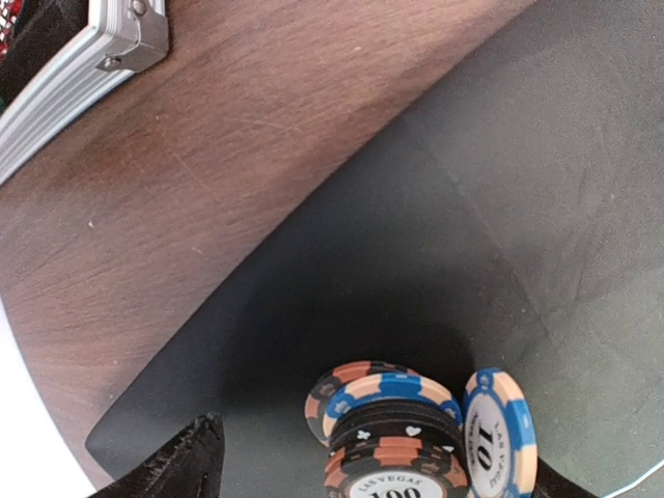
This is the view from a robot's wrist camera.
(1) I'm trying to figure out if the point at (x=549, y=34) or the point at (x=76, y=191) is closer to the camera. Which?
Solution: point at (x=549, y=34)
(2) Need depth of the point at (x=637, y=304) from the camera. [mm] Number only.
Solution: 70
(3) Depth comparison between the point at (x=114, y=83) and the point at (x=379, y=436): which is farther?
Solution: point at (x=114, y=83)
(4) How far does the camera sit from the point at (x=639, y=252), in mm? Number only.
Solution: 68
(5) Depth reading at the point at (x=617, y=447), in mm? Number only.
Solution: 78
